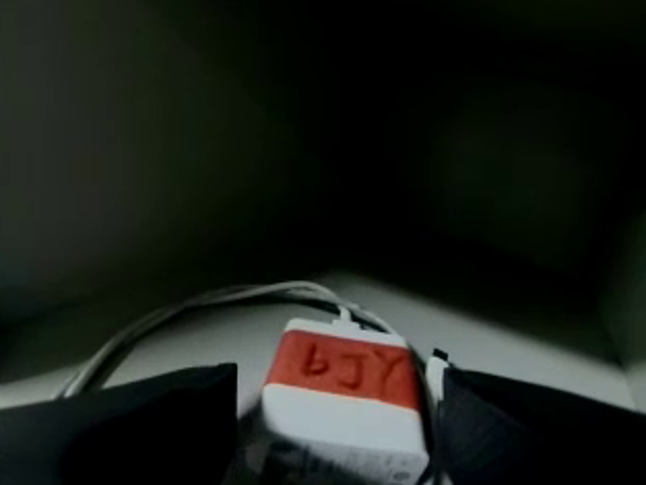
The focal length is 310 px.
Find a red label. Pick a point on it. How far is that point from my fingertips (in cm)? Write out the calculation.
Where the fingertips would meet: pixel (319, 364), depth ≈ 10.7 cm
Red label: pixel (325, 364), depth ≈ 7.9 cm
Forward = object depth - fingertip depth = 7.9 - 10.7 = -2.8 cm
Right of the fingertips ≈ 0.3 cm
Down from the fingertips ≈ -1.4 cm
Straight-line distance = sqrt(forward^2 + right^2 + down^2) = sqrt((-2.8)^2 + 0.3^2 + (-1.4)^2) = 3.1 cm
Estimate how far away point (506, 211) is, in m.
0.325
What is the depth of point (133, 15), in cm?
12.0
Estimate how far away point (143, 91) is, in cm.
14.0
